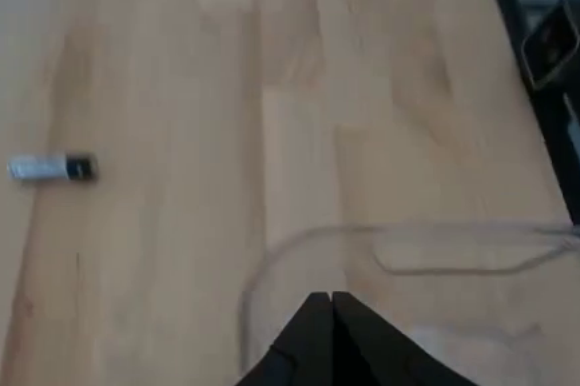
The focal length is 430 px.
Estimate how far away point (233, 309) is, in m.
0.240
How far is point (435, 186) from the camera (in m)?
0.281
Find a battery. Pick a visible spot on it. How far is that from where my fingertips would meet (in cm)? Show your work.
Where the fingertips would meet: pixel (327, 311), depth ≈ 11.0 cm
Battery: pixel (68, 166), depth ≈ 25.6 cm
Forward = object depth - fingertip depth = 25.6 - 11.0 = 14.6 cm
Right of the fingertips ≈ -14.0 cm
Down from the fingertips ≈ -6.1 cm
Total distance = √(forward² + right² + down²) = √(14.6² + (-14.0)² + (-6.1)²) = 21.1 cm
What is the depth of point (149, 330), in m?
0.232
